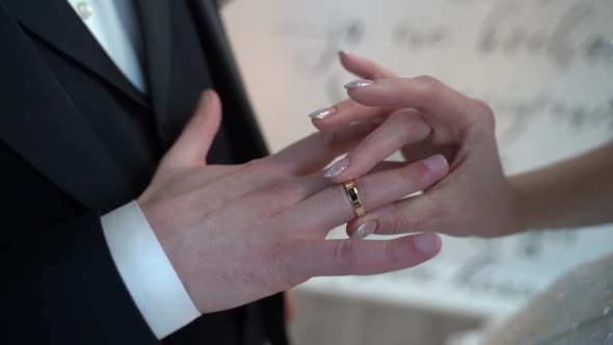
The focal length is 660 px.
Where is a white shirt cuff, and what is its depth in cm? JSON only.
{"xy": [148, 271], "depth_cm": 33.8}
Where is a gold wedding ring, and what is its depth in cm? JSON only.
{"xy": [354, 197], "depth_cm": 36.3}
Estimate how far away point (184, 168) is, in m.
0.385
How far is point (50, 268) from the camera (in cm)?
33.1
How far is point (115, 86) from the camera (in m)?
0.384
